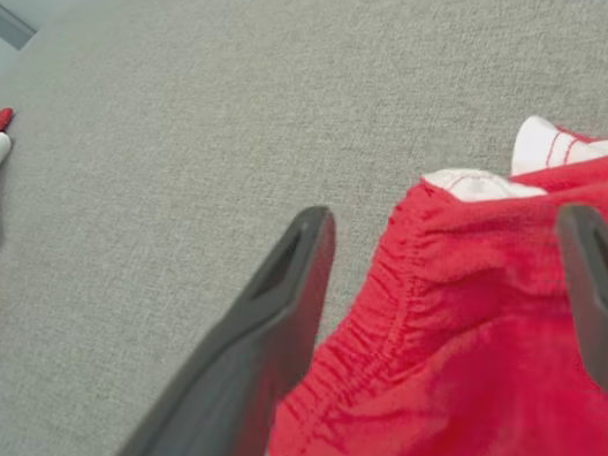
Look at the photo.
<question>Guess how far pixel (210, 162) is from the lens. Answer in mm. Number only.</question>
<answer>270</answer>
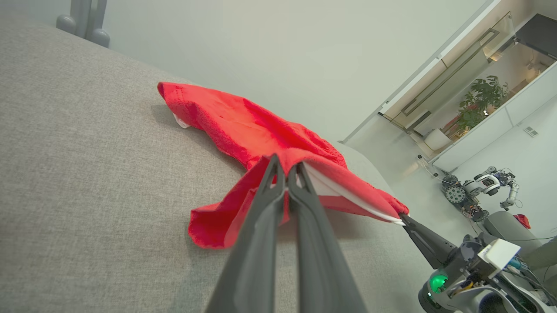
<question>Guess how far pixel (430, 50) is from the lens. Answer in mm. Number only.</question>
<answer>718</answer>
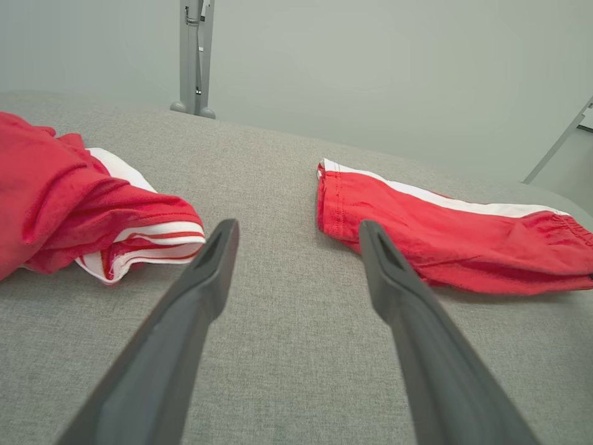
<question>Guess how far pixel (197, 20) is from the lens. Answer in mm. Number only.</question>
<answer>579</answer>
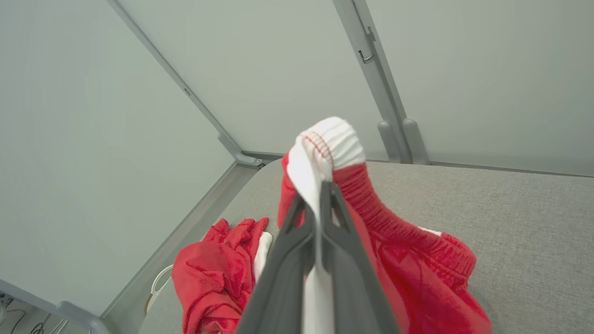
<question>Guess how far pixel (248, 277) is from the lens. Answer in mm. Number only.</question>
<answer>386</answer>
